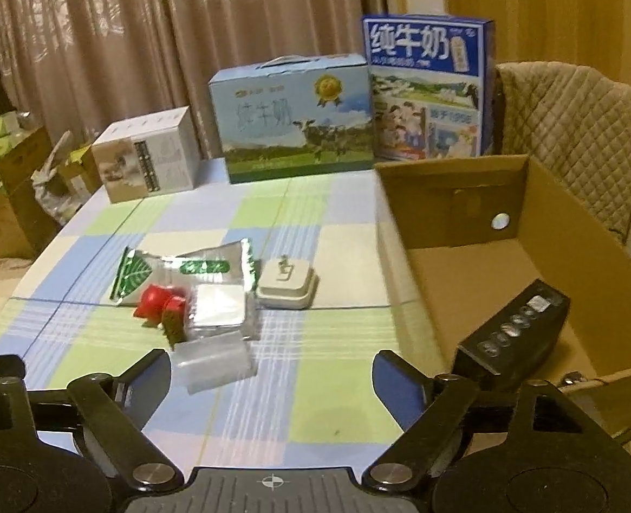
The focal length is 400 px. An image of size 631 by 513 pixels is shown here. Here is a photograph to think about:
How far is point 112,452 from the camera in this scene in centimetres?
5.8

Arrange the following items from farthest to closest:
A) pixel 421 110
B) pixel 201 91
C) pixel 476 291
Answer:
pixel 201 91 → pixel 421 110 → pixel 476 291

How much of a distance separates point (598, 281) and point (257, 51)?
1478mm

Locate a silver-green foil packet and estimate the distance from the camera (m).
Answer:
(186, 269), 0.487 m

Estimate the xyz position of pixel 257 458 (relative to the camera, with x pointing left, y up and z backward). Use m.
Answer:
(0.047, -0.176, -0.321)

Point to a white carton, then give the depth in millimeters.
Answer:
(148, 161), 691 millimeters

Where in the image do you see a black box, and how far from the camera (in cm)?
(516, 334), 30.1 cm

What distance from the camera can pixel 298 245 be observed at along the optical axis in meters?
0.57

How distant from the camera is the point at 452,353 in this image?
1.308 feet

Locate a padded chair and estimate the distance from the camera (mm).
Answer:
(570, 123), 688 mm

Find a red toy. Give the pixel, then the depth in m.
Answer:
[157, 302], 0.451 m

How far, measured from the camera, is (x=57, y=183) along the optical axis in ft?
3.67

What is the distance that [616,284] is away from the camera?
308mm

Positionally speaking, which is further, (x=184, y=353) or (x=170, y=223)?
(x=170, y=223)

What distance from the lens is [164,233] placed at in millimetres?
628

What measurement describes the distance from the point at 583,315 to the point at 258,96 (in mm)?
580

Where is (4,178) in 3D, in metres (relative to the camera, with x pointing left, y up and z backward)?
(0.958, 0.249, -0.973)

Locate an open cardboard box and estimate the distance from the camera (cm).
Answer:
[544,264], 46.0 cm

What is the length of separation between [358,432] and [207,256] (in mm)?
289

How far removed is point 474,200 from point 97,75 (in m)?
1.64

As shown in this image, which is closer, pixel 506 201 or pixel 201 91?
pixel 506 201

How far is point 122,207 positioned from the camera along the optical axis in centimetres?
71.8

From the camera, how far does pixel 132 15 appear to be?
1.31 meters
